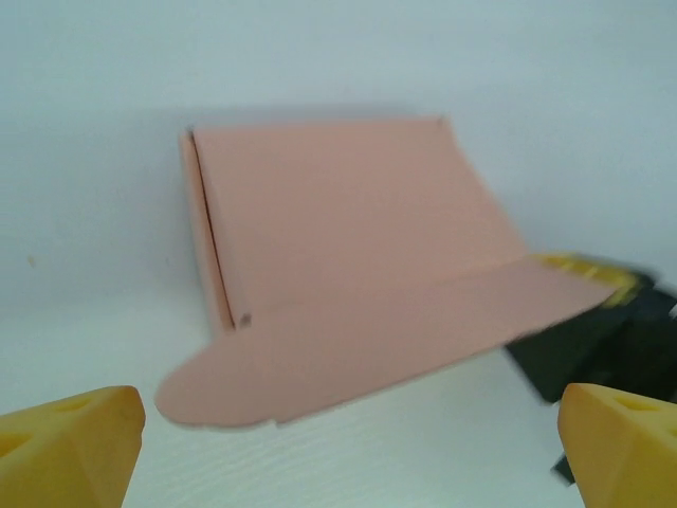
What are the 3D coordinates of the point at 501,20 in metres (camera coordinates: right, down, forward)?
(0.146, -0.204, 0.360)

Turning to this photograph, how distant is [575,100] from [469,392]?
0.916 feet

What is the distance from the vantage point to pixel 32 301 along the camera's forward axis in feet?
0.634

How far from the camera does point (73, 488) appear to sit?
72 mm

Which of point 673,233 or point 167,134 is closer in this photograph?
point 167,134

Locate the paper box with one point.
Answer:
(339,212)

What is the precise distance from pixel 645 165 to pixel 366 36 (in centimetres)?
27.7

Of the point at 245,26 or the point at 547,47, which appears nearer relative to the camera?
the point at 245,26

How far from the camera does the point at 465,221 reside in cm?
21.5

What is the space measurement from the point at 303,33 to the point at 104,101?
0.138 metres

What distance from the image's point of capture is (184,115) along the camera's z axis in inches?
9.52

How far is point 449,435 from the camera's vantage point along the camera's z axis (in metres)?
0.242

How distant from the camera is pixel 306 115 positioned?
10.59 inches

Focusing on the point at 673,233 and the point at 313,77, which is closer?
the point at 313,77

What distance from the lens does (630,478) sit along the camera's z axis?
0.071 m

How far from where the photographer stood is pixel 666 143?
0.389 metres

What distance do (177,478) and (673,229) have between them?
42.5 centimetres

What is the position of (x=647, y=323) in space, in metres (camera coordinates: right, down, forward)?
(0.116, 0.026, 0.152)
